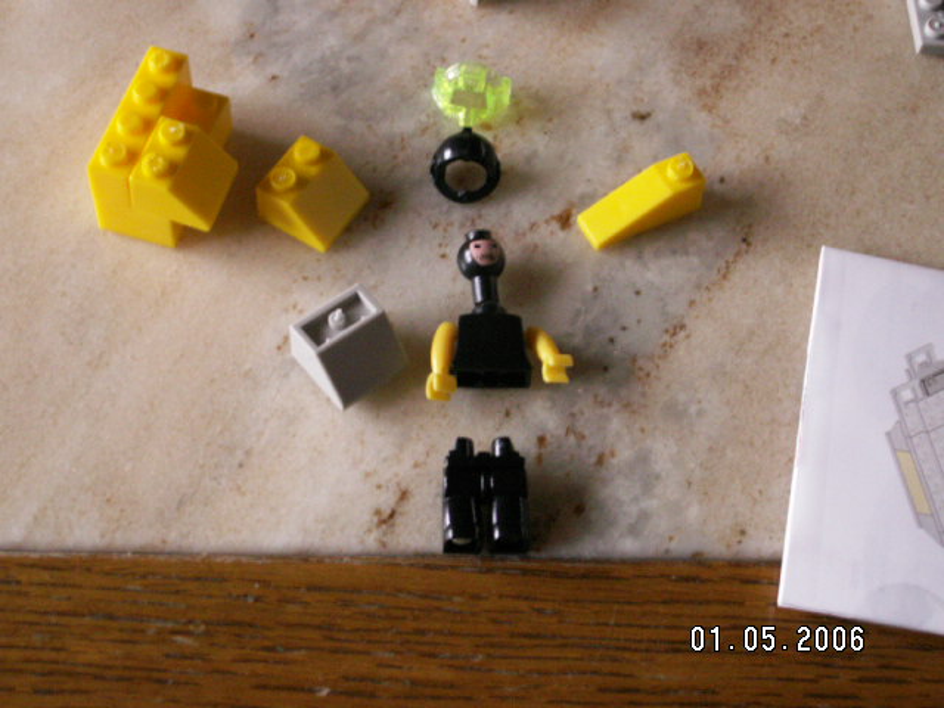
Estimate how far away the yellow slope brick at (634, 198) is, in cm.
34.1
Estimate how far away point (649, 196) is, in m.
0.337
